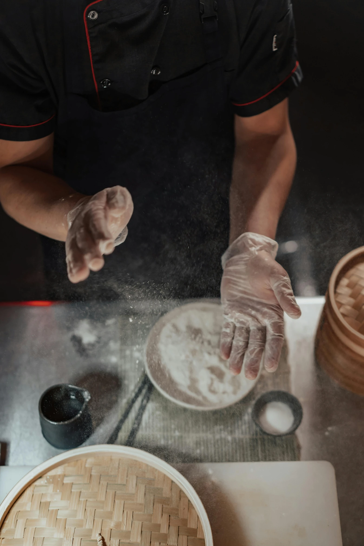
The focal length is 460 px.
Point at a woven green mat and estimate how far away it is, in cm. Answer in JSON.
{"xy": [201, 426], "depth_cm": 68.8}
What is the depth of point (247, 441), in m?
0.676
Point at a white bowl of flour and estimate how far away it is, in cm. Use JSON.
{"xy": [193, 359], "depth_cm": 73.0}
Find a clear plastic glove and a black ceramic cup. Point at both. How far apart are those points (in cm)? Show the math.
Clear plastic glove: pixel (254, 304), depth: about 75.2 cm
Black ceramic cup: pixel (65, 415), depth: about 65.6 cm
Gap in the image plane: about 32.4 cm
Depth gap = 75.2 - 65.6 = 9.6 cm
Straight-line distance = sqrt(gap in the image plane^2 + depth gap^2) = sqrt(32.4^2 + 9.6^2) = 33.8 cm
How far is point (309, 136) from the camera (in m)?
0.946
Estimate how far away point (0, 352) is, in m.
0.752
